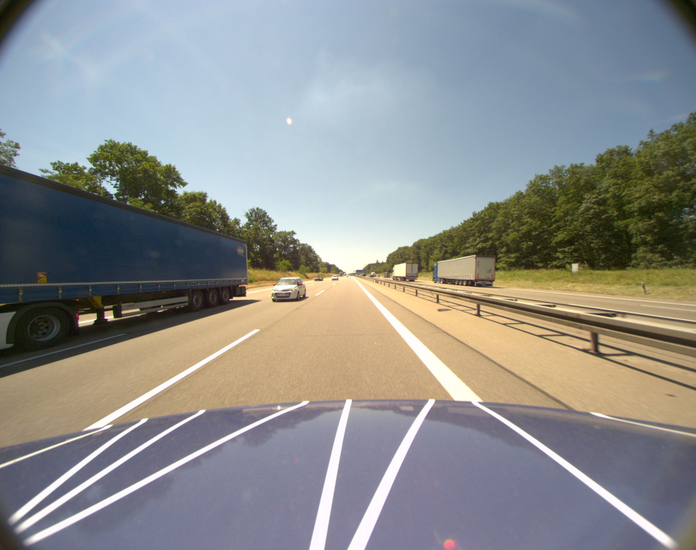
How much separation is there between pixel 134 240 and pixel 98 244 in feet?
3.95

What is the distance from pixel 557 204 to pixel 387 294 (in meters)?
52.0

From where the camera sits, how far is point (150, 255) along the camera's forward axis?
28.6 feet

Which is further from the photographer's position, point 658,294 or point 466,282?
point 466,282

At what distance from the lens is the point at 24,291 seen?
5292 mm

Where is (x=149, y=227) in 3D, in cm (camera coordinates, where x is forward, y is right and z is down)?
(877, -716, -180)

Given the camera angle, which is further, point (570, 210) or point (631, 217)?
point (570, 210)

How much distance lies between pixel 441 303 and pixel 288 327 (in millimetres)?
8198

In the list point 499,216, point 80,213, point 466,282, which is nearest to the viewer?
point 80,213

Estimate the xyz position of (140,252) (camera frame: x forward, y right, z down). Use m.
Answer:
(8.26, -7.08, -0.85)

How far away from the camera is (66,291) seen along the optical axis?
6.05 meters

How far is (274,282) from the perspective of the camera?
158 ft

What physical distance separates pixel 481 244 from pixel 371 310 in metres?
64.6

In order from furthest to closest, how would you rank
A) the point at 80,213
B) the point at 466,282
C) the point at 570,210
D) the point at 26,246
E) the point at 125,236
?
the point at 570,210
the point at 466,282
the point at 125,236
the point at 80,213
the point at 26,246

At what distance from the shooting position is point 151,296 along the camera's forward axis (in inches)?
370

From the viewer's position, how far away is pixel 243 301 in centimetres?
1672

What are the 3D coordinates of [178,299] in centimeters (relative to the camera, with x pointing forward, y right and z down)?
(1086, -757, 98)

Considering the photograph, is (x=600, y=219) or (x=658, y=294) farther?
(x=600, y=219)

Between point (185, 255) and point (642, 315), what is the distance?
1886 centimetres

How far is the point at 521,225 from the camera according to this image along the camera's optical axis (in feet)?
170

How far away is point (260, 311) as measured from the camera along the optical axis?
38.3 feet

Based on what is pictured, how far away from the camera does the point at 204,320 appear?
9.55 m

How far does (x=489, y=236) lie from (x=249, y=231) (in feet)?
201
